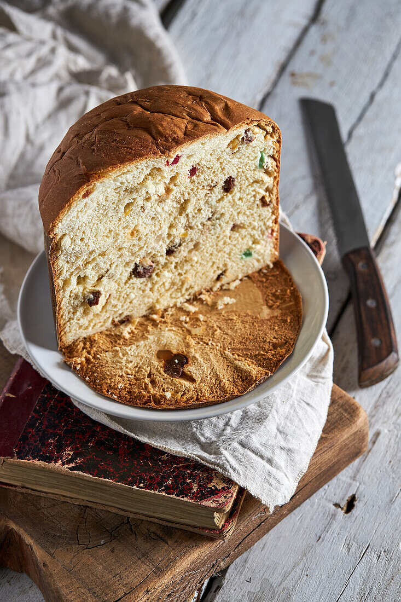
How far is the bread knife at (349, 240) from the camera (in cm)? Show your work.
Opposite edges: (324, 103), (382, 380)
Physical size across the view ≈ 23.8 cm
Size in the image = √((382 − 324)² + (380 − 103)²) = 283 px
Focal length ≈ 1270 px
Depth = focal length × physical size ÷ size in the image = 1270 × 23.8 ÷ 283 = 106.8 cm
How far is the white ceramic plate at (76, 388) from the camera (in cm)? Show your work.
Opposite edges: (25, 347), (328, 310)
Physical size across the view ≈ 22.7 cm
Size in the image = √((328 − 25)² + (347 − 310)²) = 305 px
Depth = focal length × physical size ÷ size in the image = 1270 × 22.7 ÷ 305 = 94.5 cm
